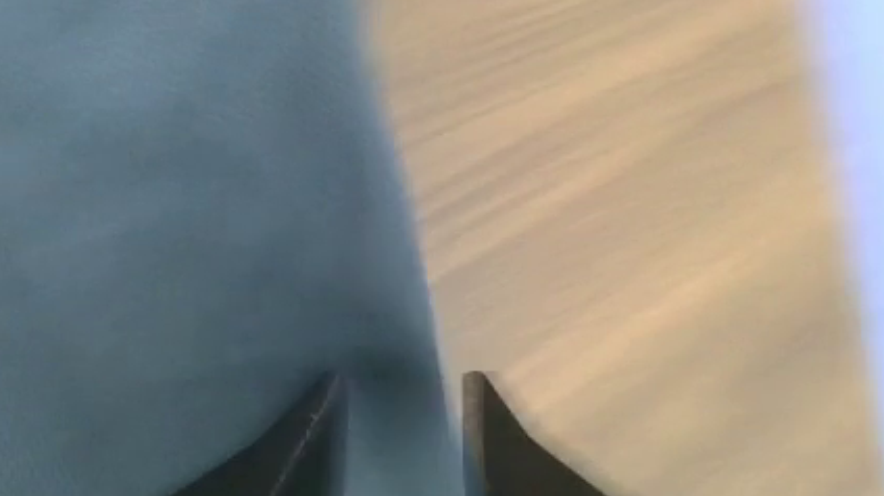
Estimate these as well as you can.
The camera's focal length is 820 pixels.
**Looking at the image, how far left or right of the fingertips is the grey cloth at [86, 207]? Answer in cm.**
left 5.8

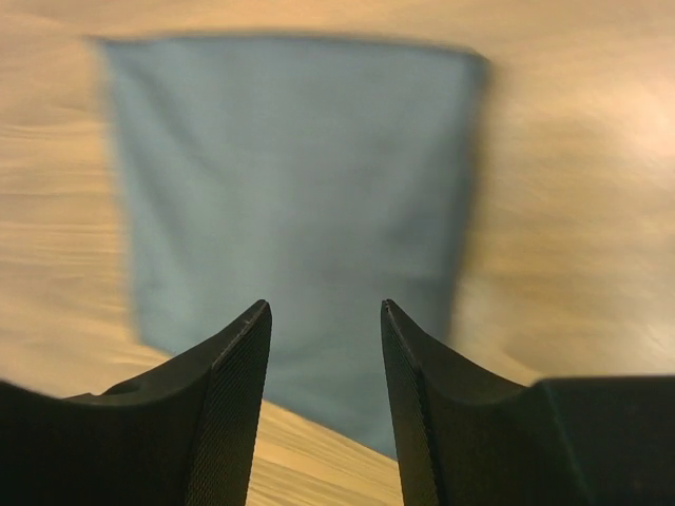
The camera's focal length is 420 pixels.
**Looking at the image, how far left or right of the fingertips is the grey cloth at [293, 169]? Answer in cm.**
left 1.9

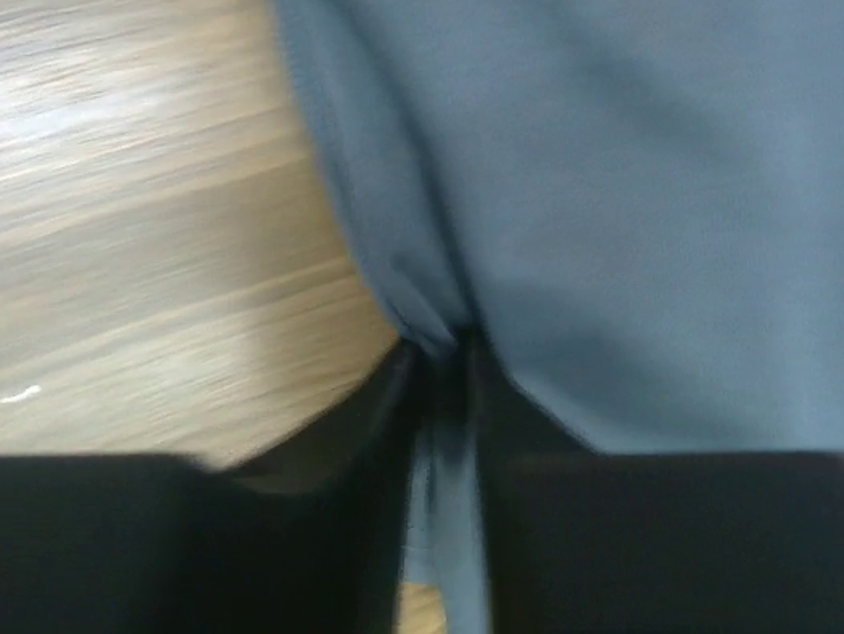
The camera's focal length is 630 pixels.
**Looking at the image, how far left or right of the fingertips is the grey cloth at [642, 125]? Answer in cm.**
right 4.8

